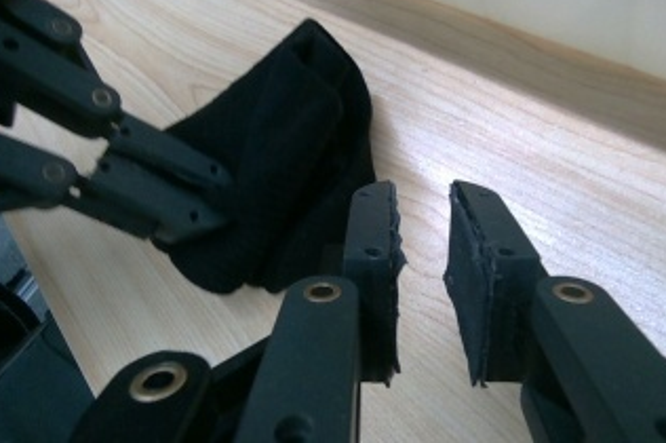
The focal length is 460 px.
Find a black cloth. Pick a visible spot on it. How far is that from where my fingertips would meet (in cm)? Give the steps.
Where the fingertips would meet: at (419, 216), depth ≈ 11.2 cm
Black cloth: at (283, 127), depth ≈ 14.6 cm
Ahead = object depth - fingertip depth = 14.6 - 11.2 = 3.4 cm
Right of the fingertips ≈ -4.1 cm
Down from the fingertips ≈ -2.6 cm
Straight-line distance = √(ahead² + right² + down²) = √(3.4² + (-4.1)² + (-2.6)²) = 5.9 cm
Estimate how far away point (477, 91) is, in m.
0.178
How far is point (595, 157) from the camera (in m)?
0.150
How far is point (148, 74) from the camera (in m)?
0.270
